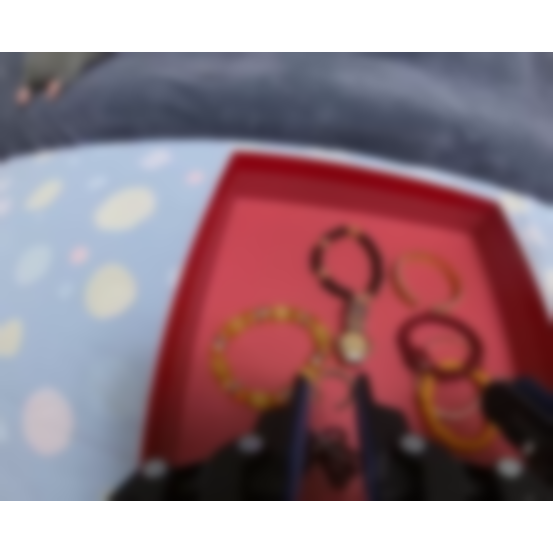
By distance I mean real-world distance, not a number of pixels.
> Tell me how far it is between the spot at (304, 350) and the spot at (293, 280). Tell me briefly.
Approximately 0.053 m.
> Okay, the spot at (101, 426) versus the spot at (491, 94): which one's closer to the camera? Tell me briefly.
Should be the spot at (101, 426).
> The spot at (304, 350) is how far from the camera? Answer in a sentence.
It's about 0.195 m away.
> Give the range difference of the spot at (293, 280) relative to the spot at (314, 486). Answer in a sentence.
The spot at (293, 280) is 0.083 m farther back.
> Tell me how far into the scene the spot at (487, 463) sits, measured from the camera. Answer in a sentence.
It's 0.144 m away.
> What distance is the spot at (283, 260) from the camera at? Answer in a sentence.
I'd estimate 0.237 m.
